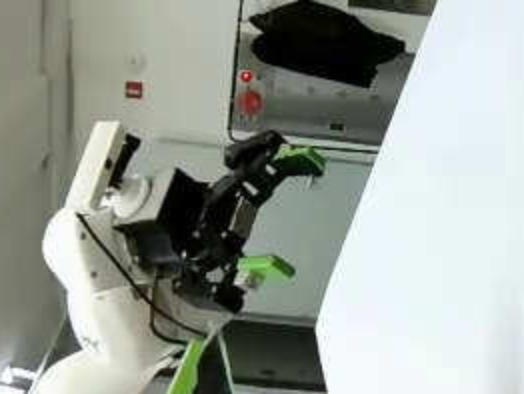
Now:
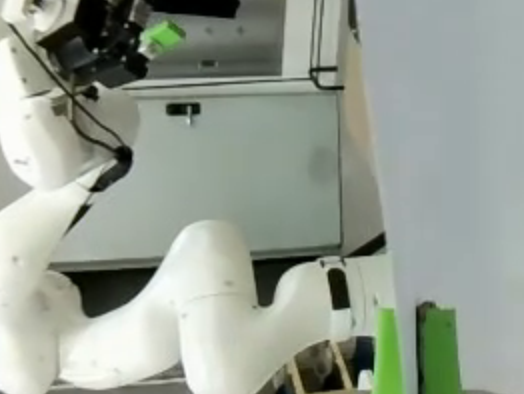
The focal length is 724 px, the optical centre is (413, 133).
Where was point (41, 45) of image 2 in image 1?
[118, 230]
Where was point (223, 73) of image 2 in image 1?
[352, 138]
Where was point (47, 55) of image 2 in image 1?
[125, 242]
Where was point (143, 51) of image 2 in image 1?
[237, 277]
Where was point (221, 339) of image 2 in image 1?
out of view
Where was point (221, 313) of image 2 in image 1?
out of view
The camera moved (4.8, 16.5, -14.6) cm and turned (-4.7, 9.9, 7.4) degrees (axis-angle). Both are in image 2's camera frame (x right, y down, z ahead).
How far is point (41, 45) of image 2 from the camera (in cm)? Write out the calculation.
Same point in image 1: (118, 230)
Lens distortion: too large to triangulate
Depth ≈ 65.1 cm
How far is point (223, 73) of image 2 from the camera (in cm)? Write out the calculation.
Same point in image 1: (352, 138)
Lens distortion: too large to triangulate
Depth ≈ 465.3 cm
